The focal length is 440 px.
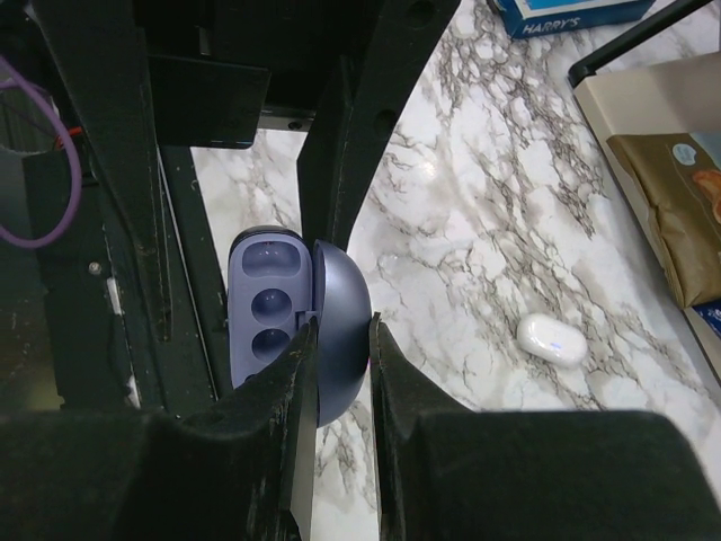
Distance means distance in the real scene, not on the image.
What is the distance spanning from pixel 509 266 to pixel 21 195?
0.485m

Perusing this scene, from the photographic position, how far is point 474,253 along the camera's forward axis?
452mm

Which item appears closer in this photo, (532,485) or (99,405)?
(532,485)

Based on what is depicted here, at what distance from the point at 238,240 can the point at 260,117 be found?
63 mm

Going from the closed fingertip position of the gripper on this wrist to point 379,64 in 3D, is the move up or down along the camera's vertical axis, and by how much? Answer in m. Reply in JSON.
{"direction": "up", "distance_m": 0.078}

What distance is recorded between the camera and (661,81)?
50.7 centimetres

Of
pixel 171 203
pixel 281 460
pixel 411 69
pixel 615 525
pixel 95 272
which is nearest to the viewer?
pixel 615 525

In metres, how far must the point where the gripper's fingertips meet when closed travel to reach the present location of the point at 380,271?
0.290

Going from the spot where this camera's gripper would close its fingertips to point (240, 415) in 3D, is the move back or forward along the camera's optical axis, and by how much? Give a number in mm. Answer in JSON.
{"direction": "back", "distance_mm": 74}

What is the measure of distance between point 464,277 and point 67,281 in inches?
14.81

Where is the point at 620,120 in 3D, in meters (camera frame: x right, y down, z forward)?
(0.284, -0.169, 0.484)

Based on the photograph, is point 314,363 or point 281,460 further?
point 314,363

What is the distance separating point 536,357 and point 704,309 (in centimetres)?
16.4

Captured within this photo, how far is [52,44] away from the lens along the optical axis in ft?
0.321

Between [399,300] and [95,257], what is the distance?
290 mm

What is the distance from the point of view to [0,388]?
1.224ft

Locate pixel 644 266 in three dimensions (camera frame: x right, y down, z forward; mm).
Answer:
(299, -7, 465)

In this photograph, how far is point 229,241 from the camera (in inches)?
16.98

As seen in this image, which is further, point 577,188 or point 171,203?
point 577,188

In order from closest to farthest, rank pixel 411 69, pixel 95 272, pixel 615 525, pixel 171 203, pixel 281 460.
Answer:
pixel 615 525 → pixel 281 460 → pixel 411 69 → pixel 95 272 → pixel 171 203

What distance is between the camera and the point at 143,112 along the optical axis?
0.114 m

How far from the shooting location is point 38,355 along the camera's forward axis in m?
0.383

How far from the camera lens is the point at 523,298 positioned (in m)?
0.443

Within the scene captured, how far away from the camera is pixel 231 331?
0.146 meters

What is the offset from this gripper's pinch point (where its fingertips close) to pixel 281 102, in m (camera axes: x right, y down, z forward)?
(-0.027, -0.088, 0.027)

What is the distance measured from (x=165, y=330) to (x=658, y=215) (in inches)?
18.08

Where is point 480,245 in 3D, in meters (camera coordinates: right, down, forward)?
(0.120, -0.029, 0.455)
